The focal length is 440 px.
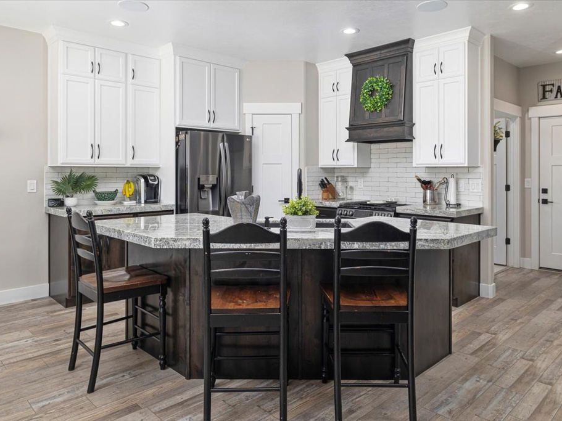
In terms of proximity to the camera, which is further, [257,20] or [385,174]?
[385,174]

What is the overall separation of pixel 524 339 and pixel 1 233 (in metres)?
4.66

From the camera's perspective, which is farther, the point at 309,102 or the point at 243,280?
the point at 309,102

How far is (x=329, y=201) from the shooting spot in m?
5.24

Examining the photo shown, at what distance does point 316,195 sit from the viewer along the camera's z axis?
5670mm

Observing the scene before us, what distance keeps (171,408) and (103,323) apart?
641 mm

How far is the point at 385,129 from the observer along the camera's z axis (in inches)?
187

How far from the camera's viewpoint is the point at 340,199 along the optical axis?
5.66 metres

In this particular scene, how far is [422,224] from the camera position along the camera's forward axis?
270 cm

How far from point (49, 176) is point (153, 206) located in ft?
3.49

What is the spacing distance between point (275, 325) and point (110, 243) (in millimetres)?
2730

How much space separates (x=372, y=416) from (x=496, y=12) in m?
3.48

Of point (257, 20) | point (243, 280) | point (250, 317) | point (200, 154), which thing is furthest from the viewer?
point (200, 154)

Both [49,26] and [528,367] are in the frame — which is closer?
[528,367]

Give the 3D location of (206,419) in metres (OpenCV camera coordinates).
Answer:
(-0.35, 0.98, 2.05)

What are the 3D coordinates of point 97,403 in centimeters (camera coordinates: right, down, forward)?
(-97, 102, 234)

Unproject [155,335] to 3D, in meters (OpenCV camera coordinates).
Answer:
(-0.77, 0.77, 2.72)

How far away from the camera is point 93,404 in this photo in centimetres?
233

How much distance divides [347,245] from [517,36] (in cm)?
367

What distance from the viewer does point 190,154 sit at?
15.5ft

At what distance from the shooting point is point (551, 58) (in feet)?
17.0

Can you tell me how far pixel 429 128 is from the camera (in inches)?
179

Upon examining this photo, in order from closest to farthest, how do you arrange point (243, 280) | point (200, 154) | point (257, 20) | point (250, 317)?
point (250, 317), point (243, 280), point (257, 20), point (200, 154)
